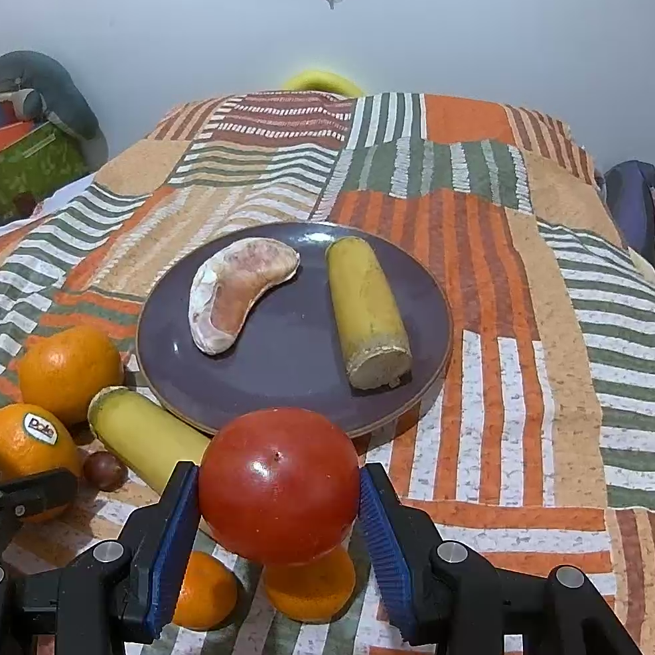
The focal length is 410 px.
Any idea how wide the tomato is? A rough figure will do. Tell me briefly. I'd put it at 4 cm.
